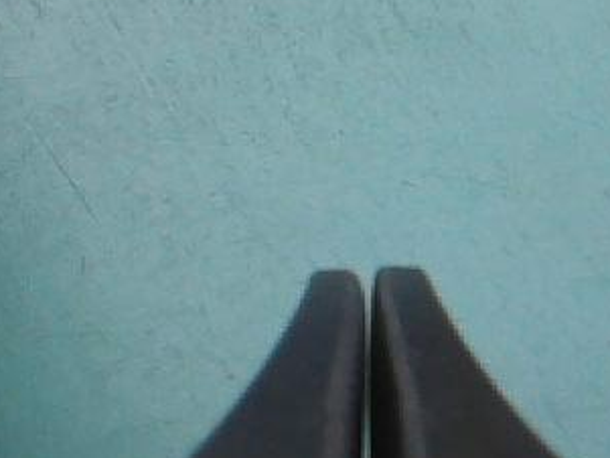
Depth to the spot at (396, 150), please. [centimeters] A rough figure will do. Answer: 35cm
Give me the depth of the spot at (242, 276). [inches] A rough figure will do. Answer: 13in
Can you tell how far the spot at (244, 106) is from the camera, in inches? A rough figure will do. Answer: 14in
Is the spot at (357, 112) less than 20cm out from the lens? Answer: No
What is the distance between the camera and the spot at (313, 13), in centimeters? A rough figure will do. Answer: 38cm
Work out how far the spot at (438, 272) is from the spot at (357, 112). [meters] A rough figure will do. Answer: 0.07m
